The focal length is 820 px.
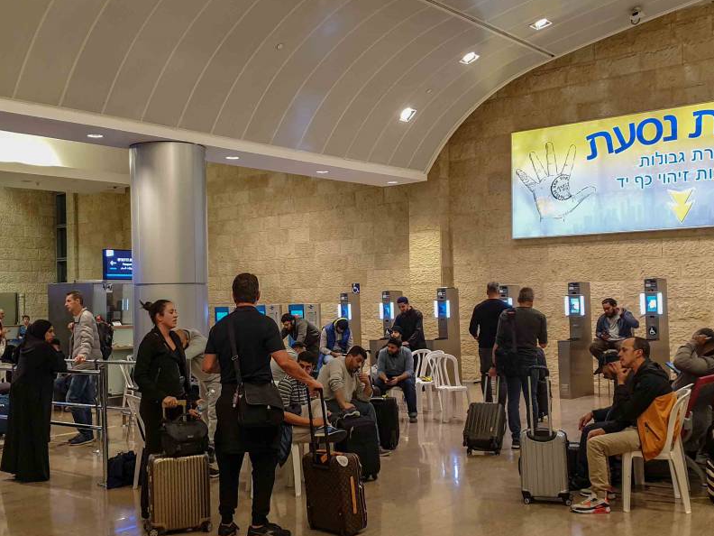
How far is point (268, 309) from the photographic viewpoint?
598 inches

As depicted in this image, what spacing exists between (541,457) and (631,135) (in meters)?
8.50

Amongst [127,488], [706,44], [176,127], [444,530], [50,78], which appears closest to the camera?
[444,530]

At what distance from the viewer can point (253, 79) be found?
9569 millimetres

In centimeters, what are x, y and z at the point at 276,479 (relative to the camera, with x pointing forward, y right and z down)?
(664, -66, 172)

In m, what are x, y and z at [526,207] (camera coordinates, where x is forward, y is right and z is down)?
(13.90, 2.81, -0.99)

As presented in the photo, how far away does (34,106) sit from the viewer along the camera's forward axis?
7737 mm

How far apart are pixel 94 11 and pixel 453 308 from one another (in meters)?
8.40

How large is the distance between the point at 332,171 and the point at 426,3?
10.5ft

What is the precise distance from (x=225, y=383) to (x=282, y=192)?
12.4m

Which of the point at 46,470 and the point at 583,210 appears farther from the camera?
the point at 583,210

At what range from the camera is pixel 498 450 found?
758 cm

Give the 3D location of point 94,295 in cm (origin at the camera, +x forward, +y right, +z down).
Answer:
(1264, -410, 43)

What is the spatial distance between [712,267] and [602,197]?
196 centimetres

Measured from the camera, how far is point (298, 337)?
9.35 meters

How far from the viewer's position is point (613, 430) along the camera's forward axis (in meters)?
5.84

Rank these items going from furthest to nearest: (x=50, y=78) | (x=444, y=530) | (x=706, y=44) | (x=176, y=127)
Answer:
(x=706, y=44), (x=176, y=127), (x=50, y=78), (x=444, y=530)

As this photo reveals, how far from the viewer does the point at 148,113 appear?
28.6ft

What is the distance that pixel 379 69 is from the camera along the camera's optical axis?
11114 millimetres

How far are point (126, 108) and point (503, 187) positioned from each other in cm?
749

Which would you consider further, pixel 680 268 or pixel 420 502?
pixel 680 268

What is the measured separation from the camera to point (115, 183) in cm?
1506

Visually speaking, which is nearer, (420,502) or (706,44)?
(420,502)
